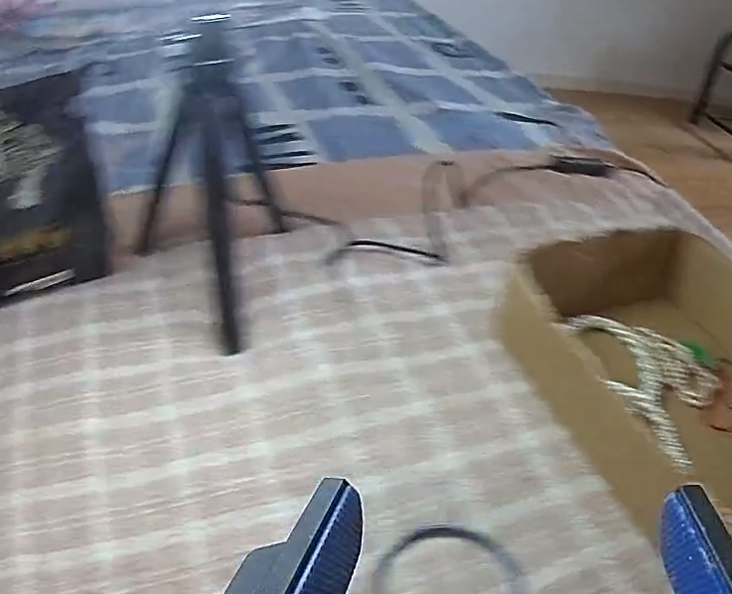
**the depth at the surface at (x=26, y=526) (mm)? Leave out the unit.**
267

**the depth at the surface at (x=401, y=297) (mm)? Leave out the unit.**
427

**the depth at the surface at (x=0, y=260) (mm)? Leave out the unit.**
377

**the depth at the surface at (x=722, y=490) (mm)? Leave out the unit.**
298

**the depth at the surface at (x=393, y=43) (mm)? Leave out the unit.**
1004

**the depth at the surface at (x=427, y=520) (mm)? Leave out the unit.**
291

